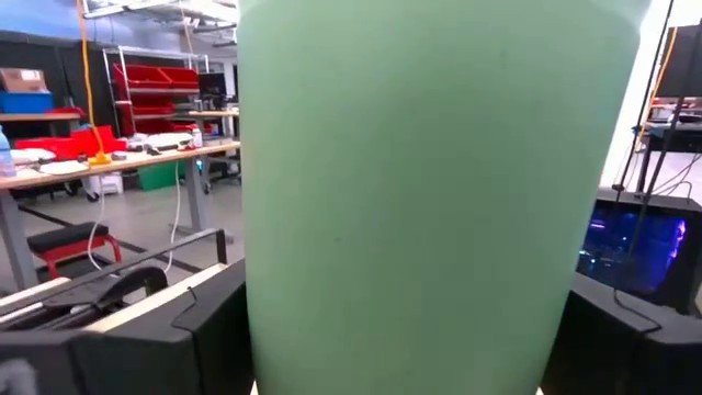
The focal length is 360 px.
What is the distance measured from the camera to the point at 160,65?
4.461 metres

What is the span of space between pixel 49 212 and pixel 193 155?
200.2 cm

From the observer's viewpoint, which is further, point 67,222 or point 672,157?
point 67,222

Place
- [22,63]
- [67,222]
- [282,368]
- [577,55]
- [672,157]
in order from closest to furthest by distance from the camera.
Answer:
[577,55], [282,368], [672,157], [67,222], [22,63]

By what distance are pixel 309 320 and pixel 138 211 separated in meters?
3.793

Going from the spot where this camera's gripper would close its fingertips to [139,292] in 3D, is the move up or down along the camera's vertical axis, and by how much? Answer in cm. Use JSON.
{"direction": "down", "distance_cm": 11.7}

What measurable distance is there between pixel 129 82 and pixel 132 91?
93mm

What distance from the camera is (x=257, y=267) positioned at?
0.067 metres

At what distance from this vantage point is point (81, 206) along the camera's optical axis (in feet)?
11.053

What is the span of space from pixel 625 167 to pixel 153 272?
2685mm

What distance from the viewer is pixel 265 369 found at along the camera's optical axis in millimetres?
73

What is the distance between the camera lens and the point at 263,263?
0.065 m

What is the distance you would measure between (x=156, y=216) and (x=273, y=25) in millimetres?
3544

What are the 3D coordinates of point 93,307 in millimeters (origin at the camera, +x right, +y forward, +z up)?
(-343, 462, -144)

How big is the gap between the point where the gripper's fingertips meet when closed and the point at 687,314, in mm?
2185

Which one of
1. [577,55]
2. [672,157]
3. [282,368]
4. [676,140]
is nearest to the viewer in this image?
[577,55]

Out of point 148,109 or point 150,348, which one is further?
point 148,109

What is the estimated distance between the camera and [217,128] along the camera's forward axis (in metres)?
3.979

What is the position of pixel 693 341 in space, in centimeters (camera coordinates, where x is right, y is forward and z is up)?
(5.0, 5.2, -2.1)

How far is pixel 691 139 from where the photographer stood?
1.952 meters

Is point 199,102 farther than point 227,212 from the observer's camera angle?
Yes

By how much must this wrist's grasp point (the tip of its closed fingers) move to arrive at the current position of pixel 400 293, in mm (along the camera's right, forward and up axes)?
(-3, -55, 4)

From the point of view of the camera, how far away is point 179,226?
2.930 meters

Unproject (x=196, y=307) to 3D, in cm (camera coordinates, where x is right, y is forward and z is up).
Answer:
(-2.9, 6.6, -2.0)

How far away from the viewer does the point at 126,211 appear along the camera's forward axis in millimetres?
3281

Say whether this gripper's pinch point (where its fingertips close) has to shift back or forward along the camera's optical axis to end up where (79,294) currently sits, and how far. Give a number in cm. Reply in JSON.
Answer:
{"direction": "forward", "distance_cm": 37.7}

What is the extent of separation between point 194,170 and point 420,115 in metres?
2.962
